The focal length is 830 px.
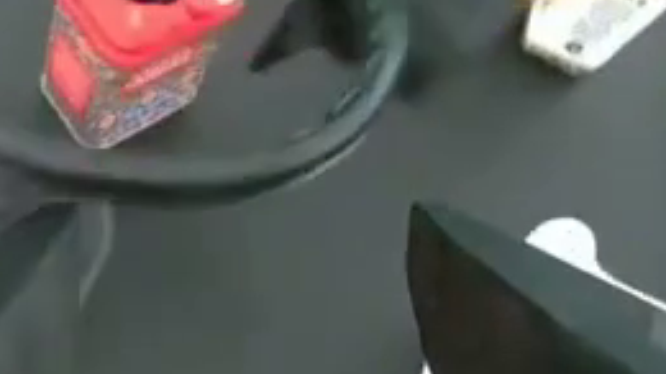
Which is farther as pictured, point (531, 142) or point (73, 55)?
point (531, 142)

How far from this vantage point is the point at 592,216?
44.7 cm

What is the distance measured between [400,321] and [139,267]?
118 millimetres

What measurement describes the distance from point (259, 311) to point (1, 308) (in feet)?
0.962

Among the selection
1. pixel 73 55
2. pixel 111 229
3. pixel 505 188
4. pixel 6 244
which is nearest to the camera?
pixel 6 244

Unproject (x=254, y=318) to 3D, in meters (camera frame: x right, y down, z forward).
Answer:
(-0.034, 0.055, 0.359)

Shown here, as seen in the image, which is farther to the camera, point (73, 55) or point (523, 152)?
point (523, 152)

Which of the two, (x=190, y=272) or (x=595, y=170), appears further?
(x=595, y=170)

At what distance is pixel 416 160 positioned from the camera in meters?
0.424

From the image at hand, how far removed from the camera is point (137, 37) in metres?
0.291

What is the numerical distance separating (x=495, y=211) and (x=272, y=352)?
0.451ft

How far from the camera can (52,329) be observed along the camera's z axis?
0.287 feet

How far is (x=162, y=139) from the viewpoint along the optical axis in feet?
1.240

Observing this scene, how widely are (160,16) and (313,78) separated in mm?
142

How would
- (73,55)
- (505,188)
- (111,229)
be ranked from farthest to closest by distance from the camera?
(505,188)
(111,229)
(73,55)

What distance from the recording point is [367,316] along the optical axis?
379mm

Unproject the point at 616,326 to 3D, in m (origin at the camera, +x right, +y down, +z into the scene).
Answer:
(0.023, 0.012, 0.078)

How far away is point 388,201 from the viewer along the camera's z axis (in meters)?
0.408

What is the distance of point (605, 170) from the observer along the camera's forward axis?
463mm

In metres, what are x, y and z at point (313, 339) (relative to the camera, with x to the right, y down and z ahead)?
(-0.010, 0.064, 0.365)

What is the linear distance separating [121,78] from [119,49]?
0.61 inches

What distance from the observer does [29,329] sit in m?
0.078

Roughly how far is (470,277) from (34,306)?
45 mm
